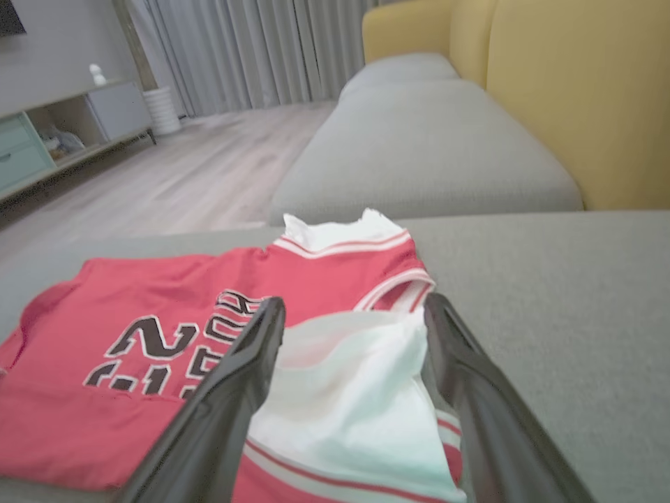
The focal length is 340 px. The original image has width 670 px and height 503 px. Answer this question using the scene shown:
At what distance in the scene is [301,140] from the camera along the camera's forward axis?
92.98 inches

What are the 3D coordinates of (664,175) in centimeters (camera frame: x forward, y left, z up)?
(44.9, -45.1, 10.6)

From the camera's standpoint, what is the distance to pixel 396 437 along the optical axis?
17.1cm

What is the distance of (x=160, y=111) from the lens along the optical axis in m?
3.073

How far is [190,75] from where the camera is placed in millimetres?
3668

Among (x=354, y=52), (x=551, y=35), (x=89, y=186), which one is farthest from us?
(x=354, y=52)

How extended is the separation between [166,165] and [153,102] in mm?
1009

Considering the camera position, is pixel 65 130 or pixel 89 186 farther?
pixel 65 130

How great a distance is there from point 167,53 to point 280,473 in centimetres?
431.0

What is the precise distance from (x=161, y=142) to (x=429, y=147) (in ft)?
9.606

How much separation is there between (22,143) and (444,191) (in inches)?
92.39

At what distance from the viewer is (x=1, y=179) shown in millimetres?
1811

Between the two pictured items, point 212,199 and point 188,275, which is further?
point 212,199

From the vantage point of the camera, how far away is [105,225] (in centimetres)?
164.6

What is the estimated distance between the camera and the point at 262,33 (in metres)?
3.387

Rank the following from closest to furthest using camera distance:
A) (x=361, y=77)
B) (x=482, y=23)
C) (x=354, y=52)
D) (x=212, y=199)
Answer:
(x=482, y=23) < (x=212, y=199) < (x=361, y=77) < (x=354, y=52)

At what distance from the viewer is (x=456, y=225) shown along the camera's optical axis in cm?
40.1

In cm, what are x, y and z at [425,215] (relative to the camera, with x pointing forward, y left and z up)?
(57.9, -15.2, 6.0)

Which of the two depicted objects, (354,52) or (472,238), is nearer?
(472,238)

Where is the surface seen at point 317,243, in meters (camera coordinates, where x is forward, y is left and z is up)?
(0.385, 0.019, 0.008)

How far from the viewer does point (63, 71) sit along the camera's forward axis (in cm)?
251.3

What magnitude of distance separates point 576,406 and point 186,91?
4.315 metres

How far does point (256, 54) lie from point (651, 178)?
3.706m
